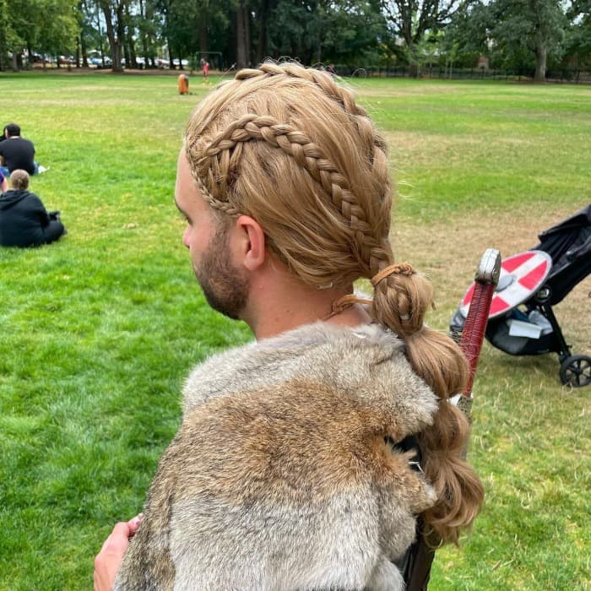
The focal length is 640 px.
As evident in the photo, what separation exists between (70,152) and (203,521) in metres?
14.5

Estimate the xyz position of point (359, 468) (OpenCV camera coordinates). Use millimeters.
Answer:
(121, 328, 1217)

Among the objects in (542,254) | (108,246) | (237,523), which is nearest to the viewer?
(237,523)

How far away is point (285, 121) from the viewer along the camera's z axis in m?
1.37

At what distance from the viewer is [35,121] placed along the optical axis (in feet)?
63.5

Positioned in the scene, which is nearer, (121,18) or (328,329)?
(328,329)

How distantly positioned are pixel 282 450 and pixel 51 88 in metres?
39.4

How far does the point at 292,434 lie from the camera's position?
4.01 ft

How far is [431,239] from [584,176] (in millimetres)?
6264

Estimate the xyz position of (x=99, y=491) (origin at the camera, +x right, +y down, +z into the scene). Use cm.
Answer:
(-116, 116, 380)

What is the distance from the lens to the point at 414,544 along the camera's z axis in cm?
151

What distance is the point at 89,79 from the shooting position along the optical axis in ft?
157

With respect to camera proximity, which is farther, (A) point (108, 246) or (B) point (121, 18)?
(B) point (121, 18)

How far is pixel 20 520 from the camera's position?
3.55 meters

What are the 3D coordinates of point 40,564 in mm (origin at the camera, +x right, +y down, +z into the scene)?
(-1307, 1381, 3293)

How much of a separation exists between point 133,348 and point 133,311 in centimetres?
92

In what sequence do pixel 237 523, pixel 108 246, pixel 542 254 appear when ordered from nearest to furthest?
pixel 237 523, pixel 542 254, pixel 108 246

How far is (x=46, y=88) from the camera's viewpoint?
118ft

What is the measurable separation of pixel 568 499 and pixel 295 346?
3.24 meters

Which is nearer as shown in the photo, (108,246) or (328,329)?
(328,329)

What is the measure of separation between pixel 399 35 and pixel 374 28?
631 cm

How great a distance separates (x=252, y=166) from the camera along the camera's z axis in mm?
1374

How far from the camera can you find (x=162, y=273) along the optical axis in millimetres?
7520
